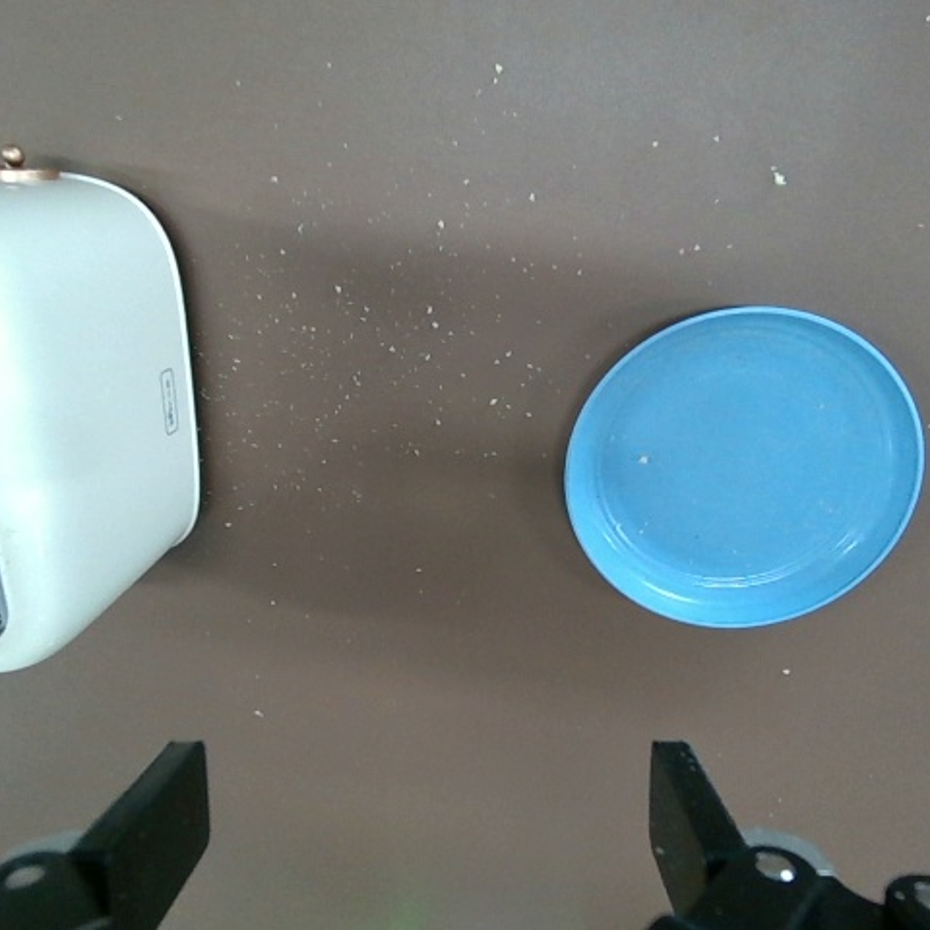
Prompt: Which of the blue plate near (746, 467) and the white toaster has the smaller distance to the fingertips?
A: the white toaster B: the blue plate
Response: A

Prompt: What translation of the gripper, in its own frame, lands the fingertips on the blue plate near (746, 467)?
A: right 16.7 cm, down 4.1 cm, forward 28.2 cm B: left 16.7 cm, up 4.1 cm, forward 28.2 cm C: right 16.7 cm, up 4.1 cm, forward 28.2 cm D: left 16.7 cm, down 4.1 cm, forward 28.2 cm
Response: C

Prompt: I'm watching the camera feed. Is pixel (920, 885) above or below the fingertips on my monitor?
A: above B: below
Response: B

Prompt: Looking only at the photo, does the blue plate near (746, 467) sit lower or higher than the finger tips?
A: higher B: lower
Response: A

